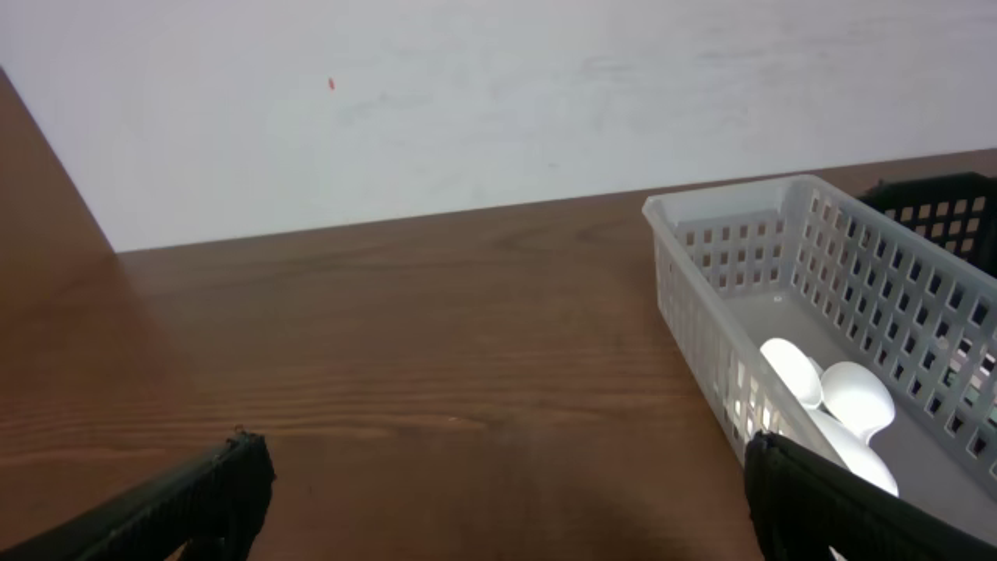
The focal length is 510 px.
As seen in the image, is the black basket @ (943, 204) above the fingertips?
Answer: yes
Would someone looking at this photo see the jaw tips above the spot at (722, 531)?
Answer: yes
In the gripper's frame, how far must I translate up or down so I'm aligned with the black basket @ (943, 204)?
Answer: 1.3 in down
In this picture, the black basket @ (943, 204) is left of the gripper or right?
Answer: right
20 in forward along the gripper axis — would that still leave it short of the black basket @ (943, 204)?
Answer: no
